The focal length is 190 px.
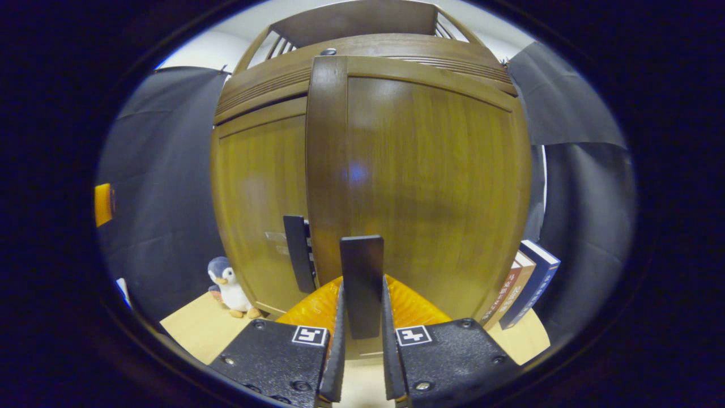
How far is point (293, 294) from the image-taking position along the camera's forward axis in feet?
1.039

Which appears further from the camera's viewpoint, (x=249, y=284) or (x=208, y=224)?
(x=208, y=224)

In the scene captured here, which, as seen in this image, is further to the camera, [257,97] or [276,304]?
[276,304]

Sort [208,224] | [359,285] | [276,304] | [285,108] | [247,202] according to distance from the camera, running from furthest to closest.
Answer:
[208,224] → [276,304] → [247,202] → [285,108] → [359,285]

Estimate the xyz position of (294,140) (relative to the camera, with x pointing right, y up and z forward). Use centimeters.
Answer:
(-9.6, 10.7, 22.7)

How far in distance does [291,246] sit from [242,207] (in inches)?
5.23

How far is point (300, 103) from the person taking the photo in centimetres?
21.2

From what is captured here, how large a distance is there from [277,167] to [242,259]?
0.247 m

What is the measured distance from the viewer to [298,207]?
0.254 m

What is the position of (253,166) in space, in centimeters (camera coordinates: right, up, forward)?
(-17.8, 7.6, 25.0)

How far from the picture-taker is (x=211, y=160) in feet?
0.858

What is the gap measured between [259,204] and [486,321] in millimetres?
595

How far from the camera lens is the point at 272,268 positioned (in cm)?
30.3

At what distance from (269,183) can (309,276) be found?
6.98 inches

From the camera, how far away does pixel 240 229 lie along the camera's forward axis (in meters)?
0.291

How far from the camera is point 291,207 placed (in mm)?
255

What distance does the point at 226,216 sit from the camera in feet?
0.949

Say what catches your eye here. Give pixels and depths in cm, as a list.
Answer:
- penguin plush (229, 289): 37.7 cm
